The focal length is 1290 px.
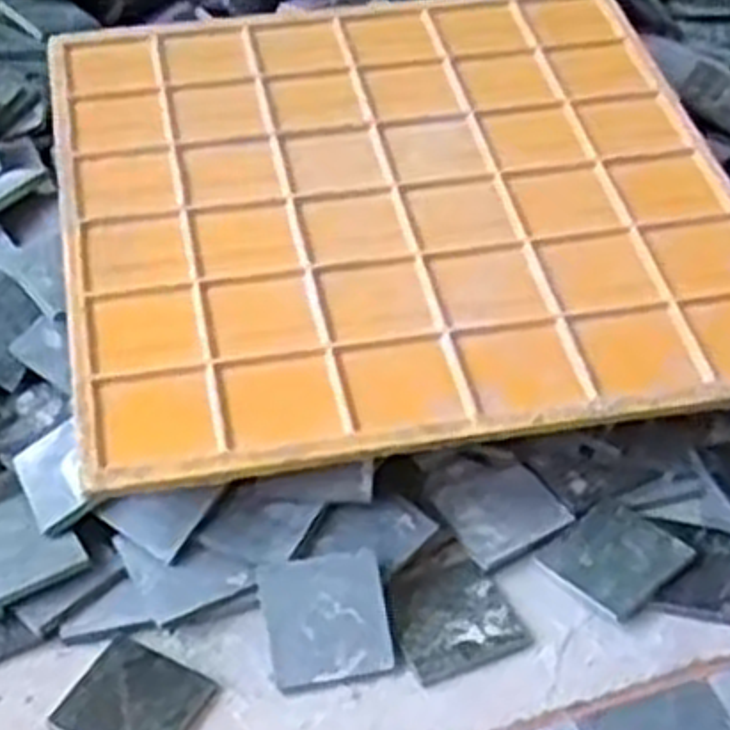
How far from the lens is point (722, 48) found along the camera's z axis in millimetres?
883

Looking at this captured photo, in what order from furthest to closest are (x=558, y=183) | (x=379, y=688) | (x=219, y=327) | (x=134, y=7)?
(x=134, y=7) > (x=558, y=183) > (x=219, y=327) > (x=379, y=688)

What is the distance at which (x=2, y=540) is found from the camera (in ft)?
1.753

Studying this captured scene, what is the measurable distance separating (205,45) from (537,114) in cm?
18.2

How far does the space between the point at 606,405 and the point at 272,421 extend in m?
0.137

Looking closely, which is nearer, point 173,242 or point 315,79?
point 173,242

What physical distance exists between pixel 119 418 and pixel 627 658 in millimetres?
228

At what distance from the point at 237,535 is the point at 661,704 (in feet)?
0.599

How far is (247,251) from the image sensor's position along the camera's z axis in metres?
0.590

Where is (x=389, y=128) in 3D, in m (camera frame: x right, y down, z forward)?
(0.012, -0.119, 0.651)

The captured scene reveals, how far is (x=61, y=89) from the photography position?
0.666 metres

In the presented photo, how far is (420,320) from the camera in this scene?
56.3 centimetres

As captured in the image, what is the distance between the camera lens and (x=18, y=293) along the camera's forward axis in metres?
0.603

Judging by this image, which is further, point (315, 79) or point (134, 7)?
point (134, 7)

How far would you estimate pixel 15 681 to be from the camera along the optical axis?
512 mm

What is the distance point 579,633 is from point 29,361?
0.909 ft

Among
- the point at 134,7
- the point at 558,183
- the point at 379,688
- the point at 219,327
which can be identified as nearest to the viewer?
the point at 379,688

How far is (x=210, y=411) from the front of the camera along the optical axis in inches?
20.75

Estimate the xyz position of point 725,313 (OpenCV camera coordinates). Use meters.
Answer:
(0.159, -0.023, 0.574)

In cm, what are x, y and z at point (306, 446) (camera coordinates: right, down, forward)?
(-2.3, 3.3, 51.2)

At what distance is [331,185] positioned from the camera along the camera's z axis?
623 millimetres

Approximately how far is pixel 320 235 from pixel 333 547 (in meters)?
0.151
